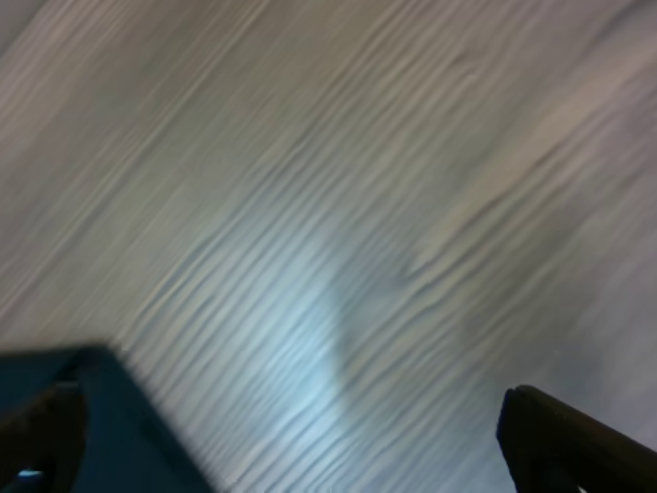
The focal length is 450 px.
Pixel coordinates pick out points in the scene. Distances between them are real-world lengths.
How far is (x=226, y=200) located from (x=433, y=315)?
0.161m

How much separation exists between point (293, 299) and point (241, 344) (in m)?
0.047

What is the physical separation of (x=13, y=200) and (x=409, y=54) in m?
0.327

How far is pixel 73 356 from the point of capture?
0.311m

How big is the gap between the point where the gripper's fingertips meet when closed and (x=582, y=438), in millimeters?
53

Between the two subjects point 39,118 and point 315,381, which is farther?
point 39,118

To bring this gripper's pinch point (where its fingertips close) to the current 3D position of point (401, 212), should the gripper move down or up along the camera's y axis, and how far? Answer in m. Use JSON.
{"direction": "up", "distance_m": 0.057}

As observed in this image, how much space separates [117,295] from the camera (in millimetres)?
314

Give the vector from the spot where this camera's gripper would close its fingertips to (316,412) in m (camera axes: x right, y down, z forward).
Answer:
(0.000, 0.073, 0.191)

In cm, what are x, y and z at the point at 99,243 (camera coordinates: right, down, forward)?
(-17.3, -0.3, 32.2)

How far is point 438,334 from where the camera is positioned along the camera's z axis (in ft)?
0.934

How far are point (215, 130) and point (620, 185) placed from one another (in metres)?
0.270

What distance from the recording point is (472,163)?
0.298m

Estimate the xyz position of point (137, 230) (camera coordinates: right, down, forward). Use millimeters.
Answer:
(-142, -12, 320)

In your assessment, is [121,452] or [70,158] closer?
[121,452]

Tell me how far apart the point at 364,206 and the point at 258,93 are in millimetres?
117

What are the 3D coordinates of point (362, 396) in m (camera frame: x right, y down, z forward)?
(0.021, 0.095, 0.284)

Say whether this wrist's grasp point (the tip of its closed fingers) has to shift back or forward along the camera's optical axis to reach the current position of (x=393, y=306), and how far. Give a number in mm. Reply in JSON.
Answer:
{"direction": "forward", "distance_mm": 196}

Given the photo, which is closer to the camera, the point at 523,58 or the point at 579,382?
the point at 579,382

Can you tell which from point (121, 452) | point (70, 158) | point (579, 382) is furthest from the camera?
point (70, 158)

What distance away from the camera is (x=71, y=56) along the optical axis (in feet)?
1.149

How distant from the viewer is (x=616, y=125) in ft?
0.956

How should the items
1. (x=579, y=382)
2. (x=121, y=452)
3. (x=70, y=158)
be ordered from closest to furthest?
(x=579, y=382), (x=121, y=452), (x=70, y=158)

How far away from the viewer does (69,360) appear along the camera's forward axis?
311mm

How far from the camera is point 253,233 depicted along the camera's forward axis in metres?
0.309

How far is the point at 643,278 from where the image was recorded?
10.87 inches
